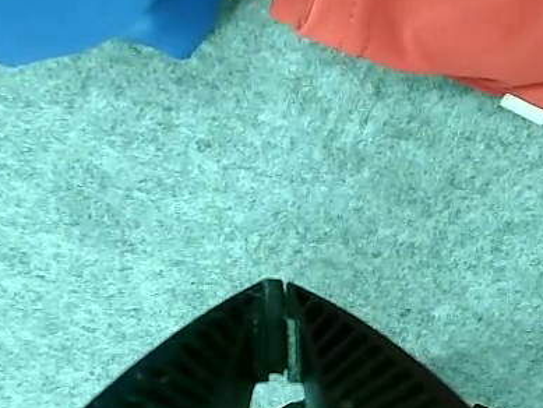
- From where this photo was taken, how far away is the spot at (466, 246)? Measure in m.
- about 0.216 meters
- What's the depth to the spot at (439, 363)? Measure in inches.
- about 9.6 inches
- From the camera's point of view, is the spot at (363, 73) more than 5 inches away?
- yes
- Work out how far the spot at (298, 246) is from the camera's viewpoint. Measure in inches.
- about 8.6 inches
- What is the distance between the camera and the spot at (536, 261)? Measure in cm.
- about 21.9 centimeters
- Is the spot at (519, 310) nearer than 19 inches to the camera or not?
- yes
